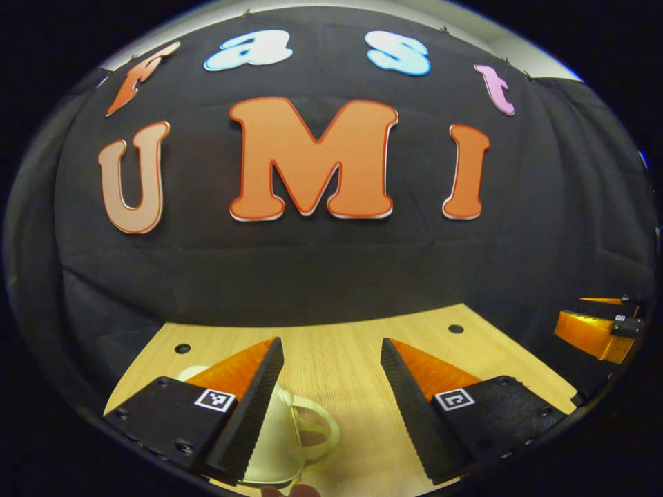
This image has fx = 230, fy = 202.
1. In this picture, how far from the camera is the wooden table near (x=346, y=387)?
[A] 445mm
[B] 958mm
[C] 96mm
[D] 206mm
[A] 445mm
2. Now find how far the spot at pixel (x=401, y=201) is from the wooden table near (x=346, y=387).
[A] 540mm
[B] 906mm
[A] 540mm
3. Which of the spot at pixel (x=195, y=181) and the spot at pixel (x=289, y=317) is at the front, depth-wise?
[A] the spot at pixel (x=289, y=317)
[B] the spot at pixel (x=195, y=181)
[B] the spot at pixel (x=195, y=181)
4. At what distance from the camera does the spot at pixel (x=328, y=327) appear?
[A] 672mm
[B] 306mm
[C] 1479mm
[A] 672mm
